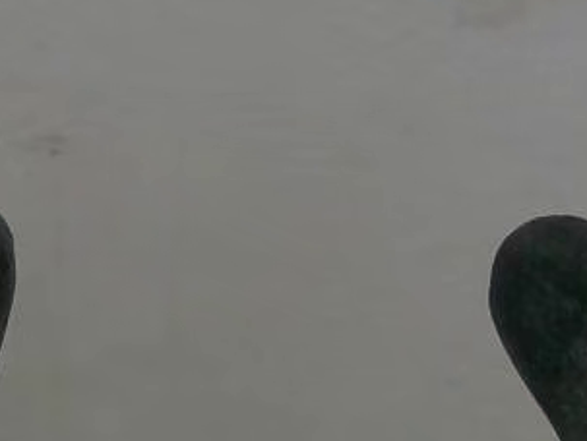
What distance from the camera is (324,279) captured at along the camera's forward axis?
0.53 metres

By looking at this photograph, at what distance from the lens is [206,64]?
0.45m

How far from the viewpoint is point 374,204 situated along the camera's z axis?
0.50 m

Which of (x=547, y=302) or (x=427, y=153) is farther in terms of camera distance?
(x=427, y=153)

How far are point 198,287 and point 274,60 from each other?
0.540 ft

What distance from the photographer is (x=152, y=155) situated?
1.574 ft

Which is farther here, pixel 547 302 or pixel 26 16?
pixel 26 16

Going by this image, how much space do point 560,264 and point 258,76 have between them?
1.236 feet

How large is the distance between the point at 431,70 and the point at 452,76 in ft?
0.04

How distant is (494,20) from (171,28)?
179mm

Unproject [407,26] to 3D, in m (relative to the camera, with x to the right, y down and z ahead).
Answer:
(0.063, -0.108, 0.442)

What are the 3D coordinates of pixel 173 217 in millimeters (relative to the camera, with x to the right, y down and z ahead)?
(-77, -2, 501)

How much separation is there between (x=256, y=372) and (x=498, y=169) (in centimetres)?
21.5

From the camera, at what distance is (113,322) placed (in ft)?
1.77

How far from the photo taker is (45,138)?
0.47 meters

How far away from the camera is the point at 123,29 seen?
44.0cm

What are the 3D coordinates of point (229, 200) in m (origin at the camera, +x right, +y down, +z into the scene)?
(-0.041, -0.013, 0.495)

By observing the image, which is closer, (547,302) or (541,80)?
(547,302)

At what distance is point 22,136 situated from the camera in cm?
47.2

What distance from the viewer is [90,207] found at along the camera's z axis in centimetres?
49.7

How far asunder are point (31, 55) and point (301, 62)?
158 millimetres
